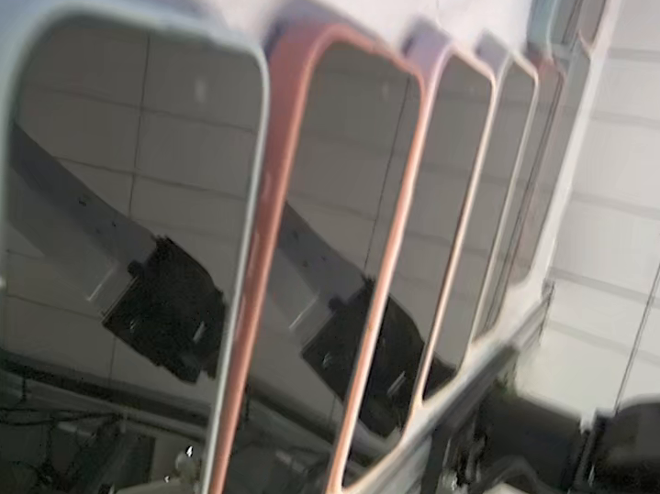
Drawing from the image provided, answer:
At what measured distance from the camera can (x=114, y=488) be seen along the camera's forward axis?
112mm

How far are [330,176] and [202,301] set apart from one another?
0.161 feet

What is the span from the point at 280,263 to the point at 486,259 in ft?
0.770

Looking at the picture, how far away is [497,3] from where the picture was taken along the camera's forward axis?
10.60 inches

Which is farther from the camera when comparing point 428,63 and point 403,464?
point 403,464

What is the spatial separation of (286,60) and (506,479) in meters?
0.394

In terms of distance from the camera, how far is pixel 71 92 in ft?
0.239

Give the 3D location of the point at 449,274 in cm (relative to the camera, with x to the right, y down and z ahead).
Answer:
(5.0, 1.2, 29.9)

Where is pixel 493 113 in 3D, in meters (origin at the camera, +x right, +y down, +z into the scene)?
(0.065, -0.053, 0.282)

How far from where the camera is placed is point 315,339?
0.179m

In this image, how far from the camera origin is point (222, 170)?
110mm

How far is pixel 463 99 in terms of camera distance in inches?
9.43

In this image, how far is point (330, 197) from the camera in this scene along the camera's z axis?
0.157m

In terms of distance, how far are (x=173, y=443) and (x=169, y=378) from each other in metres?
0.017

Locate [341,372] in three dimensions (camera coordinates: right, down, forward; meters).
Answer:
(0.002, 0.038, 0.204)

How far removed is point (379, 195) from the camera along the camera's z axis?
18.7 cm

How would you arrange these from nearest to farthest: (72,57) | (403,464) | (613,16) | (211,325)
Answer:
(72,57) → (211,325) → (403,464) → (613,16)

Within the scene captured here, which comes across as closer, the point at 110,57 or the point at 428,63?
the point at 110,57

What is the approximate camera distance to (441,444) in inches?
16.70

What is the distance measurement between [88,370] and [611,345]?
2.325ft

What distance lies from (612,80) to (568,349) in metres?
0.266

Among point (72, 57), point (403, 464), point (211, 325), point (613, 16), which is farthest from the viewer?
point (613, 16)

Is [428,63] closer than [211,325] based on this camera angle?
No
